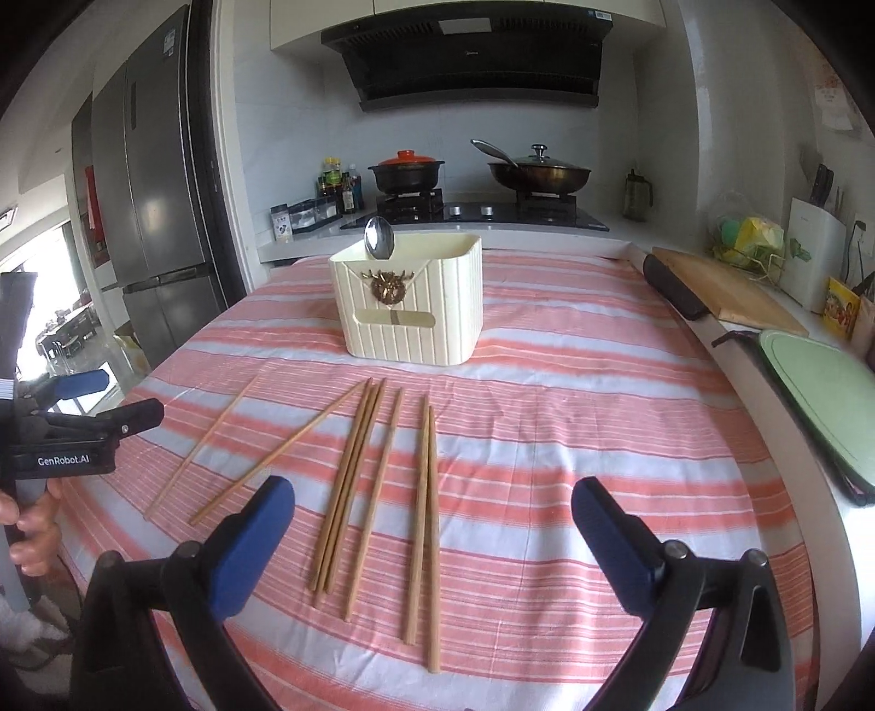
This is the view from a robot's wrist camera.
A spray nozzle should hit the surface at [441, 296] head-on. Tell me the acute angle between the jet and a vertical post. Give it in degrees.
89 deg
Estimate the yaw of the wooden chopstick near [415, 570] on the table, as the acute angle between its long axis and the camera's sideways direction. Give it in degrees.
89 deg
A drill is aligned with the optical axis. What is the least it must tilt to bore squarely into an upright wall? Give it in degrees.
33 deg
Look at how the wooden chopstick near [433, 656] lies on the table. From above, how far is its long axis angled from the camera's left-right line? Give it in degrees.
89 deg
